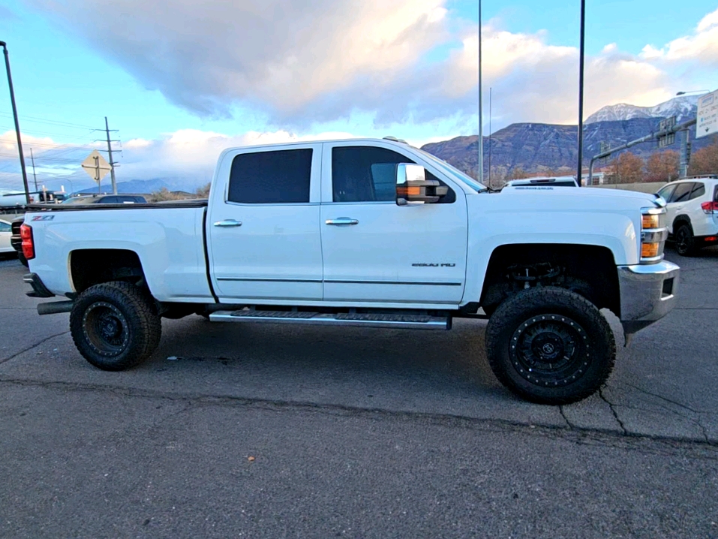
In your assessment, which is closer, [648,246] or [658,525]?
[658,525]

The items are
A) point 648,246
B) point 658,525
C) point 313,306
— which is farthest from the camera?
point 313,306

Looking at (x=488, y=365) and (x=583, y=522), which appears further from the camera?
(x=488, y=365)

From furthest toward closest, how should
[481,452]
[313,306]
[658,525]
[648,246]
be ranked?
1. [313,306]
2. [648,246]
3. [481,452]
4. [658,525]

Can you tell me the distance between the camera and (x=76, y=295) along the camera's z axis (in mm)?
4952

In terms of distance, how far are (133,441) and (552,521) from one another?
2.64 meters

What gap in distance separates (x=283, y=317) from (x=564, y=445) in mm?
2367

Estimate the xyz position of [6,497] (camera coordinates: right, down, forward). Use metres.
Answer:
(-1.95, 1.26, 2.72)

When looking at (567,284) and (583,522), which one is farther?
(567,284)

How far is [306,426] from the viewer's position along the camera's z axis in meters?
3.46

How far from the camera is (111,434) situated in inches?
135

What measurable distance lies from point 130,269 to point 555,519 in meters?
4.38

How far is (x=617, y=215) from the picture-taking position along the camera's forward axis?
3.55m

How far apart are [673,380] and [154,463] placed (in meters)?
4.01

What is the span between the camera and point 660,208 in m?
3.67

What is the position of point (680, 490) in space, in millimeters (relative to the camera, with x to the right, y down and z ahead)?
(1701, 1168, 2597)

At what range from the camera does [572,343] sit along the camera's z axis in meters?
3.62

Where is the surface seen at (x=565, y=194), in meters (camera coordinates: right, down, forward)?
(1.57, -0.57, 3.73)

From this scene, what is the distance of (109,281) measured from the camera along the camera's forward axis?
16.8ft

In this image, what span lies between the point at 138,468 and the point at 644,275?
3622 mm

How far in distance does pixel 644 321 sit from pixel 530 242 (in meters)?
1.02

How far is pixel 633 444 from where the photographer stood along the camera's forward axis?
307 cm

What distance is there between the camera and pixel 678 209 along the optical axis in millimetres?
11280
